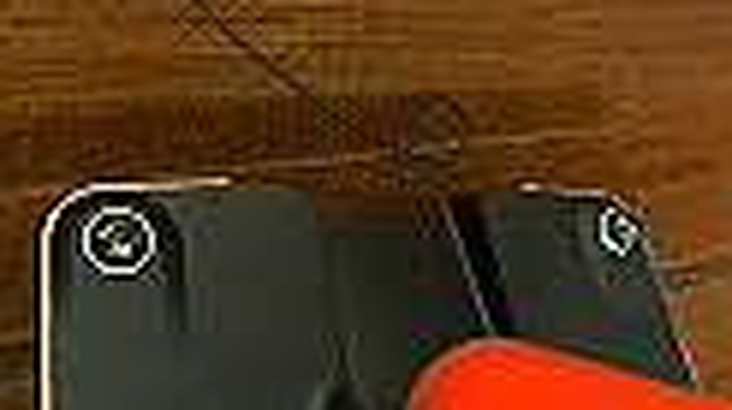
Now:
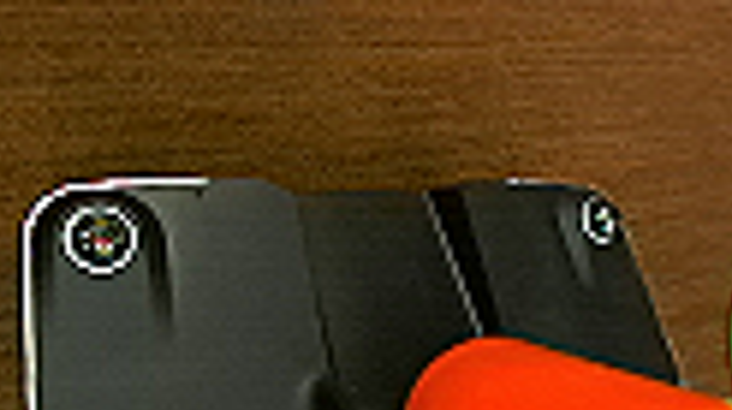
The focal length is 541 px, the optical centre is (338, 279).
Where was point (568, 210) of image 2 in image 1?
[586, 222]
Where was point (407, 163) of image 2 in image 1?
[425, 169]
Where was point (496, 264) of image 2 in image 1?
[513, 273]
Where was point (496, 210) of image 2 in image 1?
[515, 219]
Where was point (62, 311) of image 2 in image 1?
[79, 312]
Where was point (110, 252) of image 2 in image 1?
[127, 253]
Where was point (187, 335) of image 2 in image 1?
[201, 339]
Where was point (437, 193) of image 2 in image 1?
[455, 199]
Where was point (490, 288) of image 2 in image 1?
[506, 297]
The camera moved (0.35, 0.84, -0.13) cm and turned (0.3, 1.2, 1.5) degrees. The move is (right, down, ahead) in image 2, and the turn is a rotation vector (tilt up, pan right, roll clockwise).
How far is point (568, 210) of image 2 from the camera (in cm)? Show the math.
Same point in image 1: (586, 222)
Lens distortion: small
With the camera's turn undone = (586, 222) rotated by (-0.3, -1.2, -1.5) degrees = (571, 219)
Disparity in y = 219 - 210 = 9 px, too small to triangulate
Depth ~ 64.8 cm
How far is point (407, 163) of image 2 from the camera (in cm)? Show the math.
Same point in image 1: (425, 169)
Lens distortion: small
With the camera's turn undone = (425, 169) rotated by (-0.3, -1.2, -1.5) degrees = (410, 170)
Disparity in y = 170 - 163 = 7 px, too small to triangulate
Depth ~ 69.3 cm
